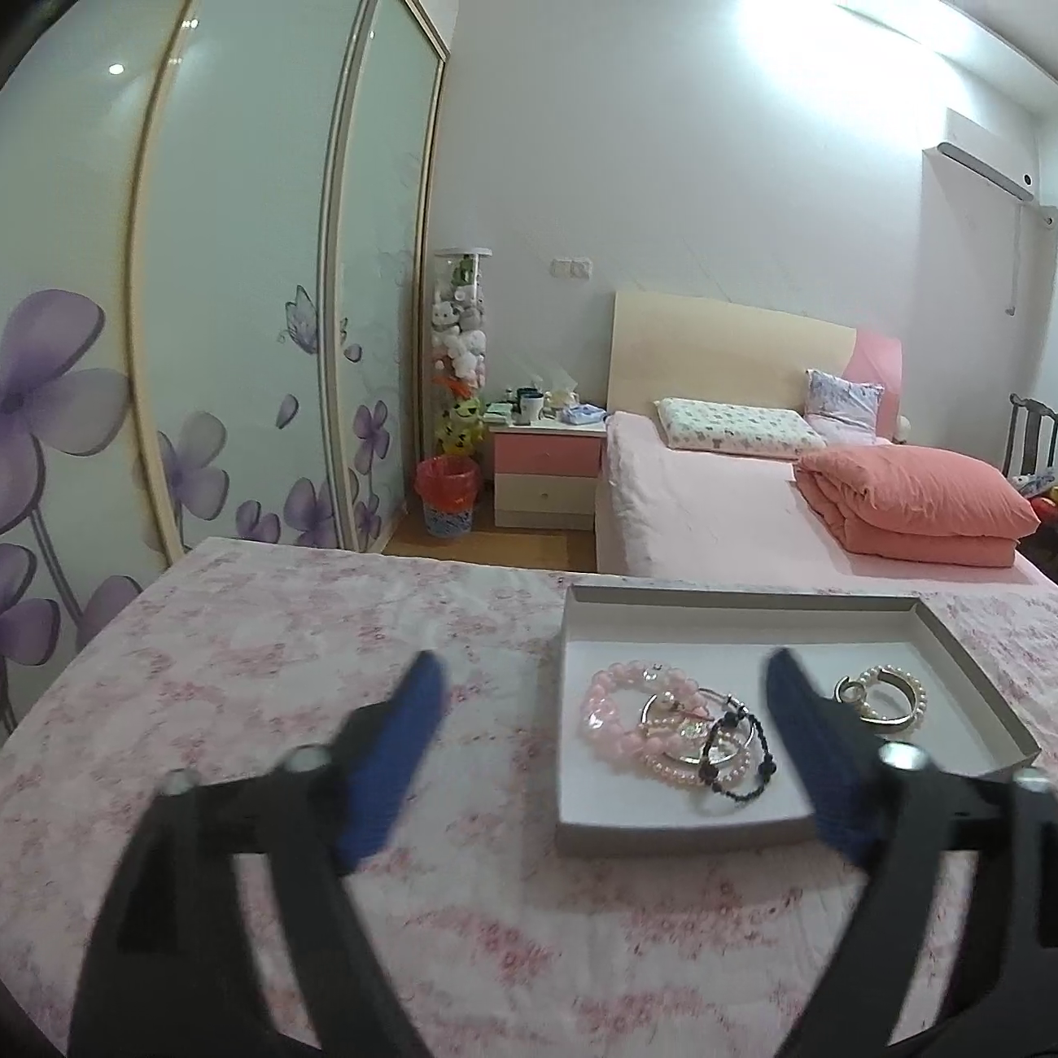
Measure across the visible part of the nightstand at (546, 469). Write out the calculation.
Actual span ≈ 45.7 cm
Endpoints: (545, 527), (548, 419)
Apparent span = sqrt((548 - 545)^2 + (527 - 419)^2) = 108 px
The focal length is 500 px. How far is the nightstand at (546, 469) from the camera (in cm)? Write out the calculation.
Depth = focal length * actual span / apparent span = 500 * 45.7 / 108 = 211.6 cm
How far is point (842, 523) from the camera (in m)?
1.302
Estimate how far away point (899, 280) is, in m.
2.002
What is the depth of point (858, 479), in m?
1.209
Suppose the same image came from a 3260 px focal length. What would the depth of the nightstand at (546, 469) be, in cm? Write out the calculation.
Depth = focal length * actual span / apparent span = 3260 * 45.7 / 108 = 1379.5 cm
